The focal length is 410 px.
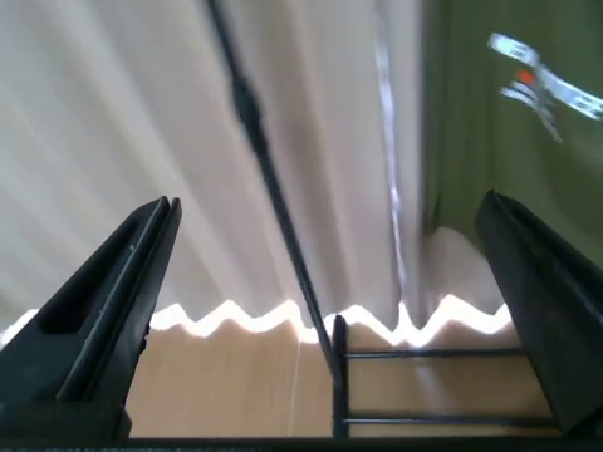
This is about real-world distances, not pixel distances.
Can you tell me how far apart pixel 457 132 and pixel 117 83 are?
0.52 meters

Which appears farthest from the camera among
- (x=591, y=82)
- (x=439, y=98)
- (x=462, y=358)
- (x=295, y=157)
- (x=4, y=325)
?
(x=4, y=325)

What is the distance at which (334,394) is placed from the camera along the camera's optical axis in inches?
40.64

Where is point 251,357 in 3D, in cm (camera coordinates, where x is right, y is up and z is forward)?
(-14.4, -37.9, 118.0)

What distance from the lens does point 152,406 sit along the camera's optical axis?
1.16 m

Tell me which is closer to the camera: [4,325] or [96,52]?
[96,52]

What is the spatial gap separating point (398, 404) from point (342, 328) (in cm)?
24.5

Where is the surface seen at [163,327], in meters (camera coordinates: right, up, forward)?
(-0.447, -0.329, 1.324)

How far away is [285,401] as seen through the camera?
3.540ft

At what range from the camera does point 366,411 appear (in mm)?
1011

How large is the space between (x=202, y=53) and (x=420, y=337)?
870 mm

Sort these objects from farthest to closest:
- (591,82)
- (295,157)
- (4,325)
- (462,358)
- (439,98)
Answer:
(4,325) → (462,358) → (295,157) → (439,98) → (591,82)

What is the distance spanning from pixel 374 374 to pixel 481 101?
802 millimetres

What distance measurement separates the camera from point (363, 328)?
1.14 metres

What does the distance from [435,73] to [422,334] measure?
2.531 ft

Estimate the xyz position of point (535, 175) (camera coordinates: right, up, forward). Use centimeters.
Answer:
(25.8, 5.6, 45.3)

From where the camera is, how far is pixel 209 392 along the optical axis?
1147mm

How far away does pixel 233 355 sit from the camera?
3.930ft

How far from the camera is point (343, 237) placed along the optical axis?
2.910ft

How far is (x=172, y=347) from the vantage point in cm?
126.7

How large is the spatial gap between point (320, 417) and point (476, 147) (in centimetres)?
79.9

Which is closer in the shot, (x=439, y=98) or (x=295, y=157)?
(x=439, y=98)

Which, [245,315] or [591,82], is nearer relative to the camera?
[591,82]
